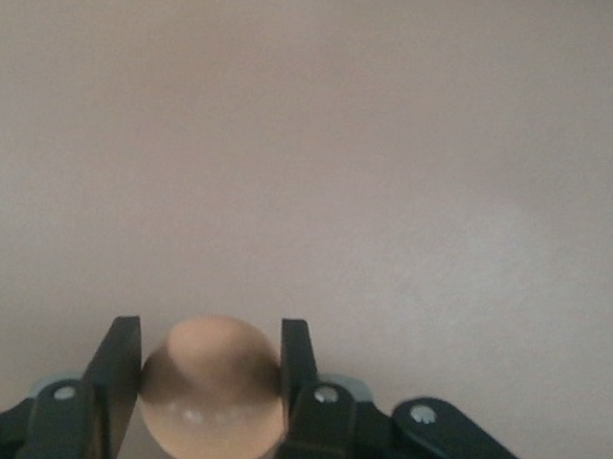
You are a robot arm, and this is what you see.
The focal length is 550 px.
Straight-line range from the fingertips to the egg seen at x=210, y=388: 0.015 m.
